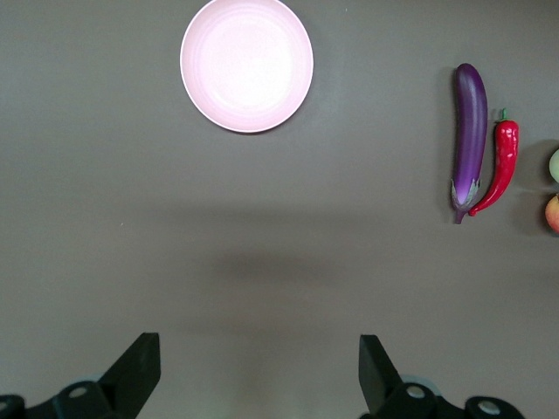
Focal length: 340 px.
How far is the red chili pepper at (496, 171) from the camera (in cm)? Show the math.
True span ≈ 14.1 cm
Edges: (485, 207), (513, 121)
Apparent span = √((513 − 485)² + (207 − 121)²) = 90 px
Distance from the camera = focal length × true span ÷ apparent span = 340 × 14.1 ÷ 90 = 53.3 cm
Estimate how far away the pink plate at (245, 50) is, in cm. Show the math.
True span ≈ 19.6 cm
Edges: (181, 66), (313, 66)
Apparent span = 313 − 181 = 132 px
Distance from the camera = focal length × true span ÷ apparent span = 340 × 19.6 ÷ 132 = 50.5 cm
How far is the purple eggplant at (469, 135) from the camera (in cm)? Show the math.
True span ≈ 22.3 cm
Edges: (467, 211), (472, 66)
Apparent span = √((472 − 467)² + (211 − 66)²) = 145 px
Distance from the camera = focal length × true span ÷ apparent span = 340 × 22.3 ÷ 145 = 52.3 cm
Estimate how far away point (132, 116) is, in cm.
53.7
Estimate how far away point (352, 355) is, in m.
0.63
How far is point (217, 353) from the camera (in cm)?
62.5
